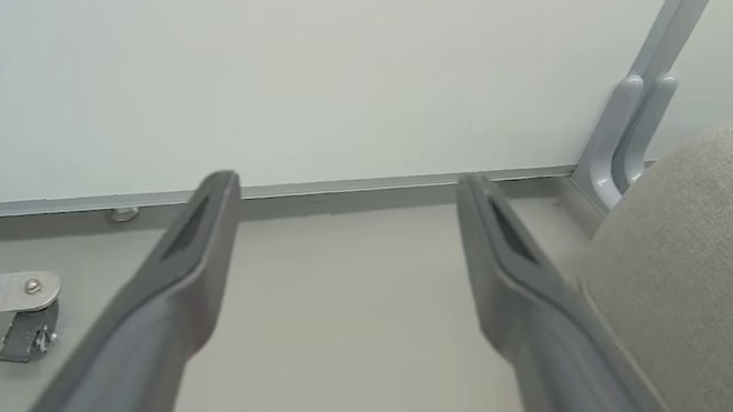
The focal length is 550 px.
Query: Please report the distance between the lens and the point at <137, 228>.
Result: Its depth is about 69.2 centimeters.
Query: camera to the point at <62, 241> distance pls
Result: Roughly 65.2 centimeters.
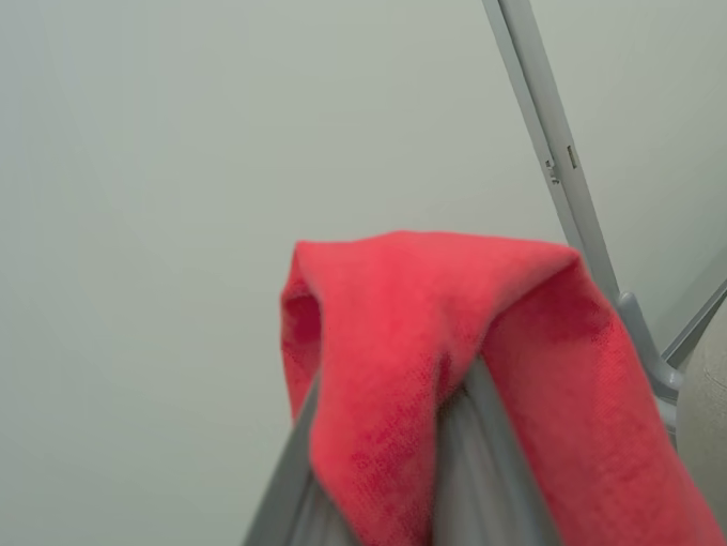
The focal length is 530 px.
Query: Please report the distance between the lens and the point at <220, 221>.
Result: Its depth is about 48.9 centimeters.
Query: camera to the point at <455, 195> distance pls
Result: Roughly 63.2 centimeters.
